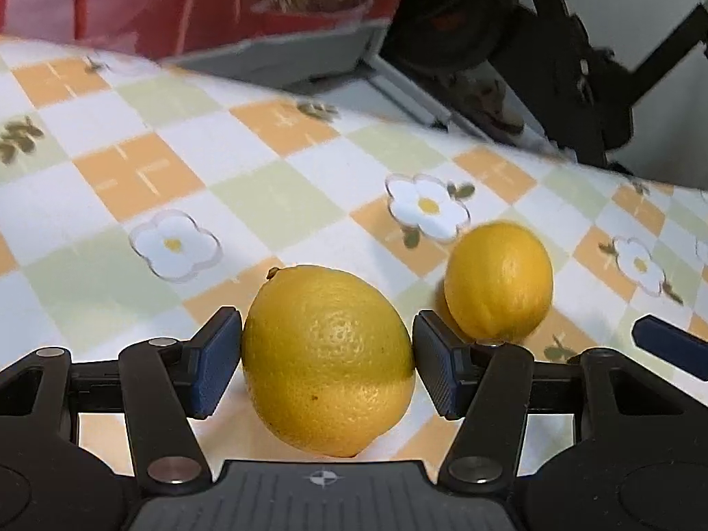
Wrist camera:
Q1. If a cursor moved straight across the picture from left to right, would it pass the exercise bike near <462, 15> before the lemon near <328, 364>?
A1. No.

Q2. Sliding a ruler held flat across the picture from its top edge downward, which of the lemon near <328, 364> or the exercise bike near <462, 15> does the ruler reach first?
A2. The exercise bike.

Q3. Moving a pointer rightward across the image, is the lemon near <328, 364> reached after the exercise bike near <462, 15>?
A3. No.

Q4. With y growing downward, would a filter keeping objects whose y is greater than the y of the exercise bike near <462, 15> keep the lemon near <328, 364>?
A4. Yes.

